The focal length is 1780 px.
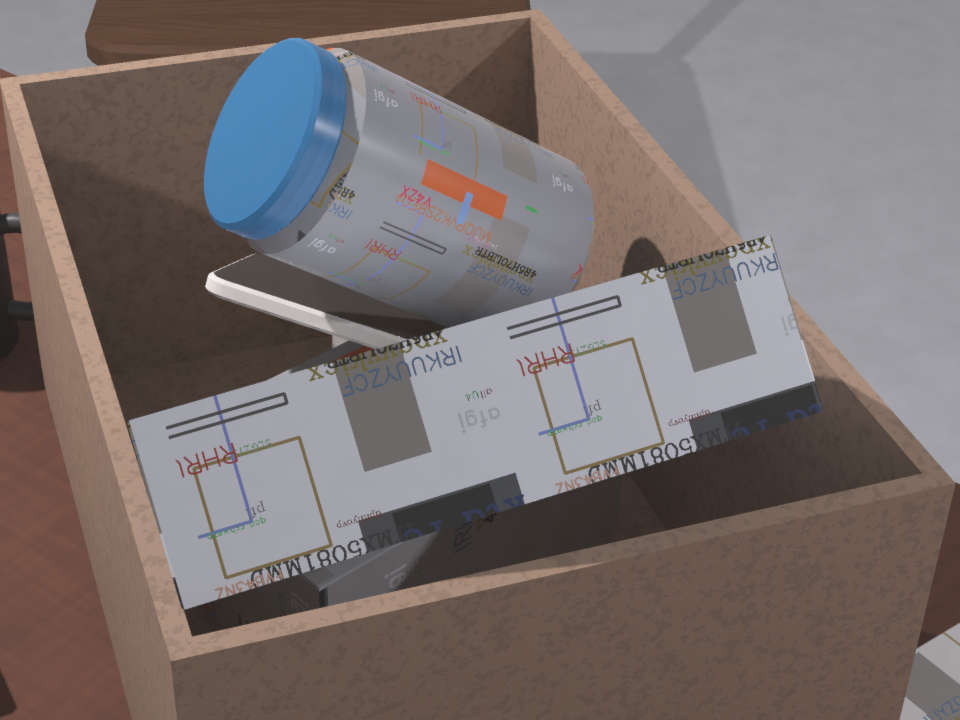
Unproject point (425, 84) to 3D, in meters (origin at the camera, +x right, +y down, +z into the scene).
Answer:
(-0.027, -0.134, 0.866)

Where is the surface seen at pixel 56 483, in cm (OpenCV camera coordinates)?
(-19.9, 5.8, 83.5)

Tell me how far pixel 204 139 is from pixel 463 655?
1.222 feet

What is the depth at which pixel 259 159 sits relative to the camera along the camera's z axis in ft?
2.227

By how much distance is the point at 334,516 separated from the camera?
536 mm

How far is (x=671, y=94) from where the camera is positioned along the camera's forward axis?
264.8 cm

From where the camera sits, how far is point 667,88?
8.737 ft

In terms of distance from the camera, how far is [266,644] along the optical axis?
0.520m

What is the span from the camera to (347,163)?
664 mm

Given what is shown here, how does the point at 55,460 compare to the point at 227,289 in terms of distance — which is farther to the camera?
the point at 55,460

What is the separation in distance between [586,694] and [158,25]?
1290mm

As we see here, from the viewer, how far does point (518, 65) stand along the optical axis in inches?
34.55

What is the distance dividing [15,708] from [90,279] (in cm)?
23.1

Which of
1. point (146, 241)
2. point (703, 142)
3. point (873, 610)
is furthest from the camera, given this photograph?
point (703, 142)

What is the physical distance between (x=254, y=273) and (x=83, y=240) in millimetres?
122

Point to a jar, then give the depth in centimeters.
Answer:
(393,188), 67.6 centimeters

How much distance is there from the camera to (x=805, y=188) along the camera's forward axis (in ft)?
7.982

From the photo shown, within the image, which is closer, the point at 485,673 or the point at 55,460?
the point at 485,673
